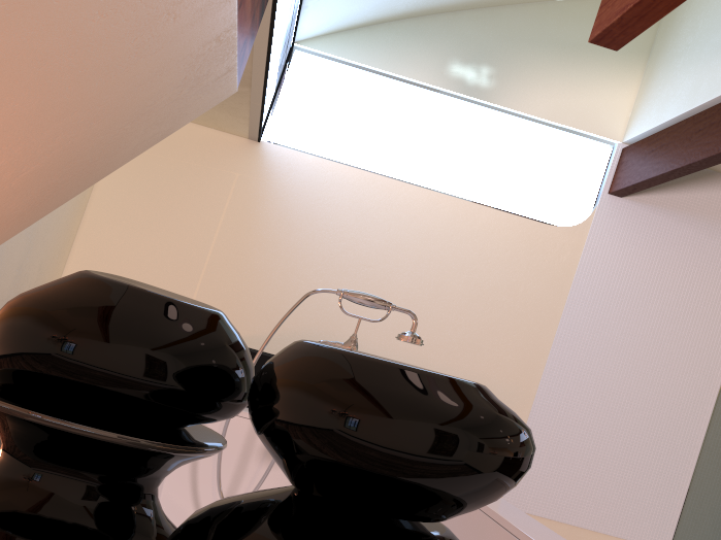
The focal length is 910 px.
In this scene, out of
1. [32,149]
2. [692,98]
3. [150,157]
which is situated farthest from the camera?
[150,157]

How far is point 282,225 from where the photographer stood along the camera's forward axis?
5.26 m

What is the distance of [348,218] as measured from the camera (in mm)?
5307

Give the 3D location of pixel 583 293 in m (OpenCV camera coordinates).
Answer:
(1.31, 0.14, 5.46)

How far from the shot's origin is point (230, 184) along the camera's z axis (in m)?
5.24

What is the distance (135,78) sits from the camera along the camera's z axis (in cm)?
211

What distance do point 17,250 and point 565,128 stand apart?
3.25 metres

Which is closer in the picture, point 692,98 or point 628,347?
point 692,98

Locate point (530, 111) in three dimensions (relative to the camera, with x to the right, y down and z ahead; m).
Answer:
(1.01, -0.94, 5.52)

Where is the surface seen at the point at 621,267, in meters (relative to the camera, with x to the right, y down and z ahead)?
(1.55, -0.01, 5.50)

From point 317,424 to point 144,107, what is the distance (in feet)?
7.08

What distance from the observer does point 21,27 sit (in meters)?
1.50

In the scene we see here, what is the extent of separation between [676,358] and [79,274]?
5.51 m

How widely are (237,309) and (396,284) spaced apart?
928mm

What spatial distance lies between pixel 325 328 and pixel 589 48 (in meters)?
2.32

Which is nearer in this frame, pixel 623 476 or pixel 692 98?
pixel 692 98

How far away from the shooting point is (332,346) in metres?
0.36

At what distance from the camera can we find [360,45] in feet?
17.8

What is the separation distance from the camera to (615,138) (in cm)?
557

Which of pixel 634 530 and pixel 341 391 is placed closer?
pixel 341 391

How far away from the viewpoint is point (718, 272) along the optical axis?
5.58m

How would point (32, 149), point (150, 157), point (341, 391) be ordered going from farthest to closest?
point (150, 157)
point (32, 149)
point (341, 391)

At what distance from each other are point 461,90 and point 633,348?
1.84m
